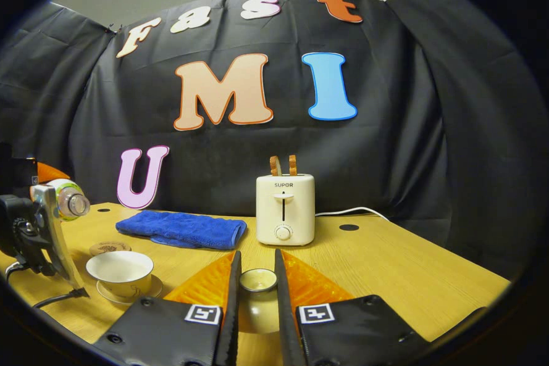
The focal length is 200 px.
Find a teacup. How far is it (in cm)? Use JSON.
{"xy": [121, 268], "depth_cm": 17.0}
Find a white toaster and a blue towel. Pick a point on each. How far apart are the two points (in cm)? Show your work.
White toaster: pixel (283, 192), depth ≈ 39.3 cm
Blue towel: pixel (173, 229), depth ≈ 42.4 cm
Difference across the image ≈ 28.0 cm
Depth difference = 42.4 - 39.3 = 3.1 cm
Distance = sqrt(difference across the image^2 + depth difference^2) = sqrt(28.0^2 + 3.1^2) = 28.2 cm
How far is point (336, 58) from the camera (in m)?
0.588
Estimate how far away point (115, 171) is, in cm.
74.9
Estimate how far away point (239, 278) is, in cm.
10.9
